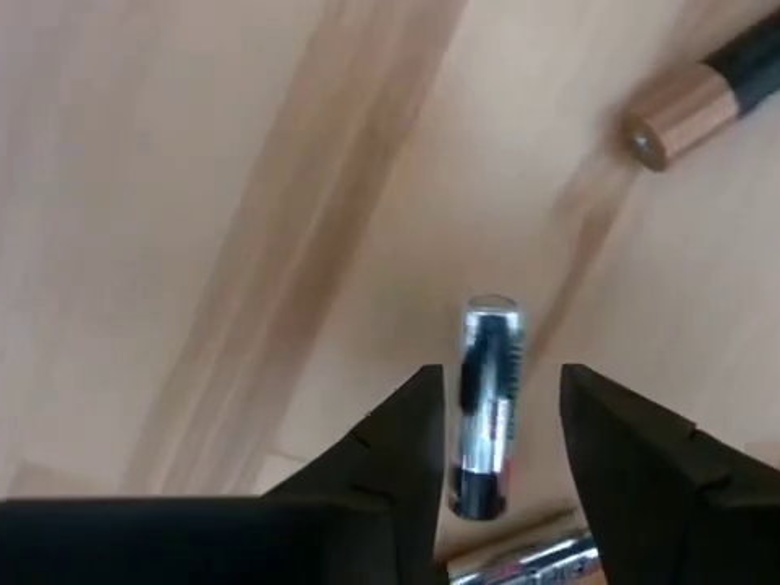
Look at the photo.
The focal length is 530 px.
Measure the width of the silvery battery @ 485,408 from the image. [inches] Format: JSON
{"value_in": 0.4}

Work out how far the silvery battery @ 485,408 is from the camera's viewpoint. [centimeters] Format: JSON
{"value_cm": 10.6}

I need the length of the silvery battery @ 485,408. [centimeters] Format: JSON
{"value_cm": 4.9}

